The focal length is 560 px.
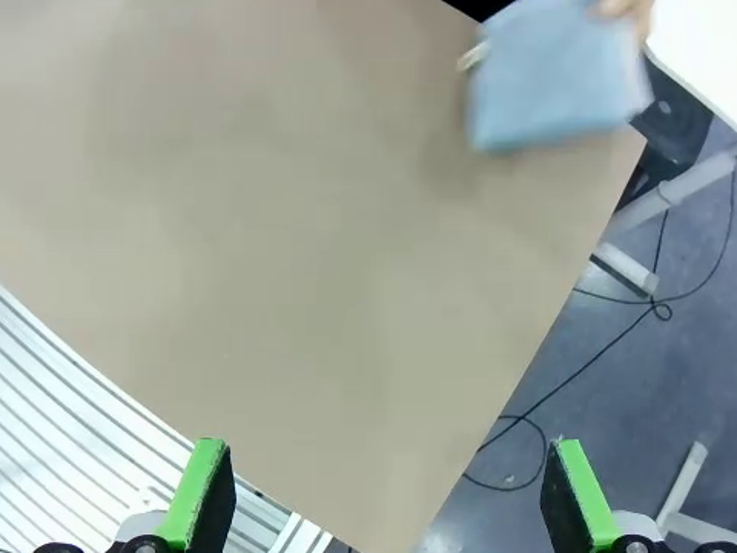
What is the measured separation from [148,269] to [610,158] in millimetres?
553

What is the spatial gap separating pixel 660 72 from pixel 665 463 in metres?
1.114

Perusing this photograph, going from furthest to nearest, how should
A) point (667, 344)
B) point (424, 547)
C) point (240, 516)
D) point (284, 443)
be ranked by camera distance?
1. point (667, 344)
2. point (424, 547)
3. point (240, 516)
4. point (284, 443)

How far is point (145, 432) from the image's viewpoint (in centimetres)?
66.5

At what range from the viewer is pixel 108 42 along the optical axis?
2.016 feet

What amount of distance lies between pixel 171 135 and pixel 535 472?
4.241 feet

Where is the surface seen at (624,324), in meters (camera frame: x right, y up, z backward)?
(0.749, -0.139, -1.510)

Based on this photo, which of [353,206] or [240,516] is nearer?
[353,206]

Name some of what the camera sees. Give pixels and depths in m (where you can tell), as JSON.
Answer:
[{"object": "folded pale blue towel", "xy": [550, 63], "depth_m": 0.526}, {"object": "cable", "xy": [624, 335]}, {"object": "tan table", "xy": [206, 201], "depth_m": 0.585}]

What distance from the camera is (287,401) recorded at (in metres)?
0.554

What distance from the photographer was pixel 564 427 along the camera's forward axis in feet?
4.765

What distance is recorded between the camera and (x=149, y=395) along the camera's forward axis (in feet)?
1.788

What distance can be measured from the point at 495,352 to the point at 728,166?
672 millimetres

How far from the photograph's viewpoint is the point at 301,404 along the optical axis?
554 millimetres

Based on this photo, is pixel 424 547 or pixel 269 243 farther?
pixel 424 547

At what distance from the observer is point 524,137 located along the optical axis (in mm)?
556

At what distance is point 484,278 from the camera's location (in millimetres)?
589

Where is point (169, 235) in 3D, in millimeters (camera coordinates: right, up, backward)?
(-216, 45, -576)
